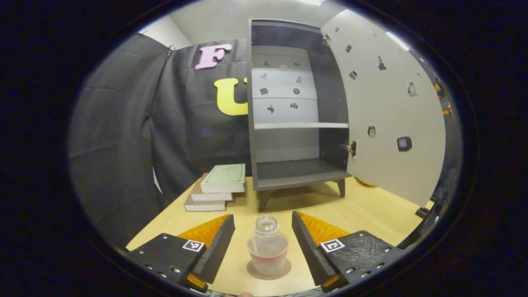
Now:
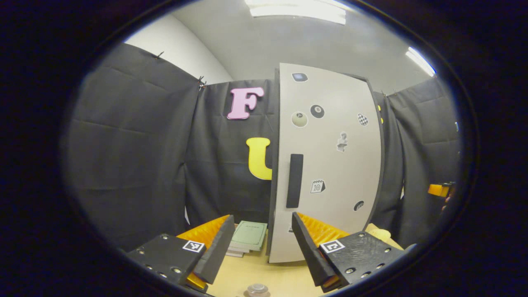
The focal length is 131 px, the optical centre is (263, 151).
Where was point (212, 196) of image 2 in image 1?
[180, 147]
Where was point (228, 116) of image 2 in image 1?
[196, 67]
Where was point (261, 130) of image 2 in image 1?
[229, 74]
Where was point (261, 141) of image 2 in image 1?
[229, 81]
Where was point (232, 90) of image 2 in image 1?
[201, 48]
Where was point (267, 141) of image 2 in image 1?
[235, 80]
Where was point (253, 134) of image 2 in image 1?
[221, 77]
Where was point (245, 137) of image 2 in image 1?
[213, 80]
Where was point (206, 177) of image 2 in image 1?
[172, 126]
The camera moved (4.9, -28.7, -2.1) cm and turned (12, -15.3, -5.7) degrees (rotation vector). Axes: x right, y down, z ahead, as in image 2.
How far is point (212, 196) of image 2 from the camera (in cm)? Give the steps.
Same point in image 1: (180, 147)
Lens distortion: too large to triangulate
Depth by eye ≈ 86.7 cm
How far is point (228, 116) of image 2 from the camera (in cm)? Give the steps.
Same point in image 1: (196, 67)
Lens distortion: too large to triangulate
Depth by eye ≈ 98.2 cm
